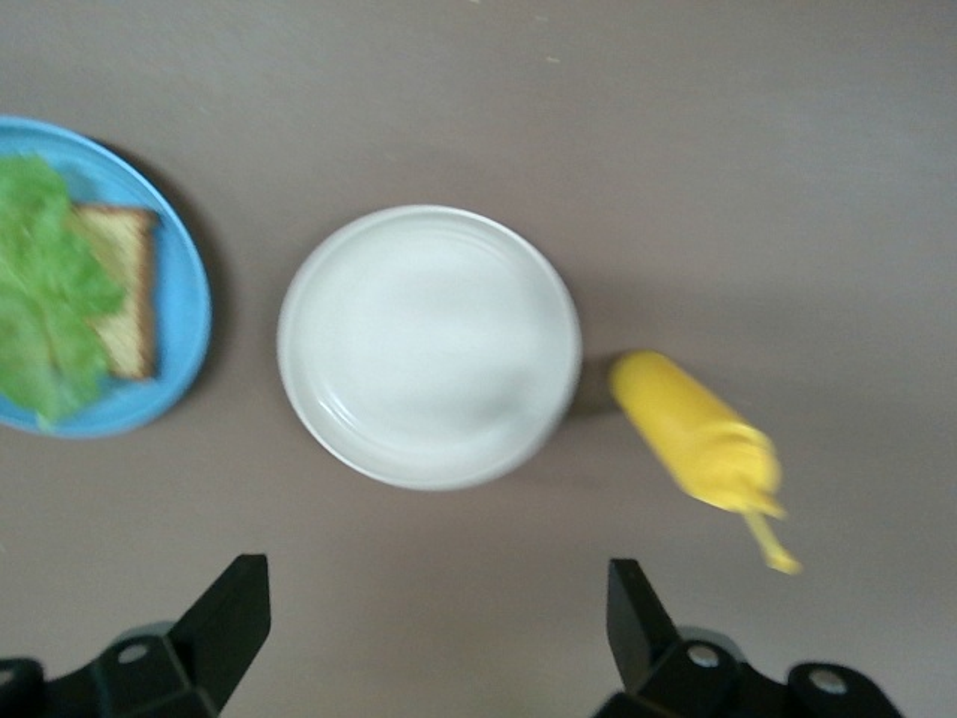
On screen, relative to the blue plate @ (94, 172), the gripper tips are lower.
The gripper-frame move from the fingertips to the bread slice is 21.3 centimeters to the left, 11.7 centimeters up and 20.7 centimeters forward.
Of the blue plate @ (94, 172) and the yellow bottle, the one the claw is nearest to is the yellow bottle.
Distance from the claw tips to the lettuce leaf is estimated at 32.5 centimeters.
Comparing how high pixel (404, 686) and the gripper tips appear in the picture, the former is lower.
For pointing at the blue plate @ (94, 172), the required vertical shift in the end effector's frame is up.
